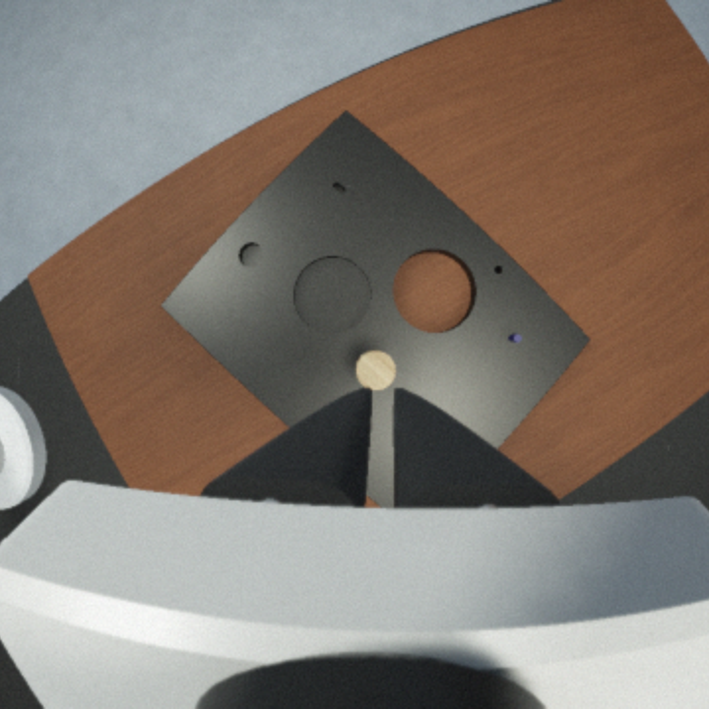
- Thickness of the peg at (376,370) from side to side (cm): 2.1
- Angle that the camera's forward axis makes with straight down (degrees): 2
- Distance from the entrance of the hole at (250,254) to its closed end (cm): 0.9
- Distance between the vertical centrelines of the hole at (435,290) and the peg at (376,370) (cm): 5.9
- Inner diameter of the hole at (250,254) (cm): 1.5
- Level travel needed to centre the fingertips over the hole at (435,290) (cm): 6.3
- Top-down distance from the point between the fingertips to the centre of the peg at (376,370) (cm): 0.5
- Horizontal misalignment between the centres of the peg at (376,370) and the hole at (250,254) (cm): 10.0
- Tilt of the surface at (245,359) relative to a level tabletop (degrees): 0
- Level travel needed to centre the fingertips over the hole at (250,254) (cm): 9.9
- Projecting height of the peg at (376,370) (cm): 2.5
